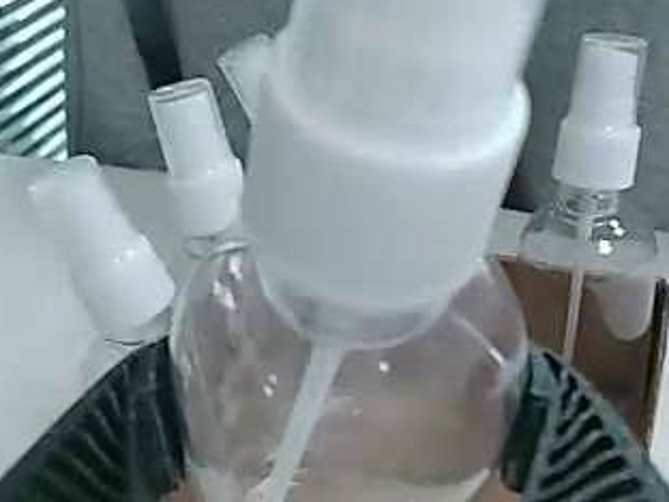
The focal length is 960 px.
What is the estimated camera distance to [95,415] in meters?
0.115

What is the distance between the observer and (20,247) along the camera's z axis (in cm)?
51.0

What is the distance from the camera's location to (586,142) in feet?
0.935

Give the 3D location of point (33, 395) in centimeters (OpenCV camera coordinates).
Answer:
(-12.6, 6.1, 40.6)

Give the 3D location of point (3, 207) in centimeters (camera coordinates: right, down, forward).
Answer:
(-18.7, -2.5, 55.0)

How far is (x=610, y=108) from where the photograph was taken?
0.279 meters

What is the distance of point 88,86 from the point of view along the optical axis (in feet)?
1.832

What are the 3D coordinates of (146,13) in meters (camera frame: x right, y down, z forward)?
(-0.103, -0.130, 0.536)

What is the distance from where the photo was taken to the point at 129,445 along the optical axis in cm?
11.3

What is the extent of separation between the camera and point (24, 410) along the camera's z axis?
39.8 centimetres

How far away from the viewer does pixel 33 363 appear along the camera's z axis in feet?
1.392

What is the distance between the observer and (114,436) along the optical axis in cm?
11.4
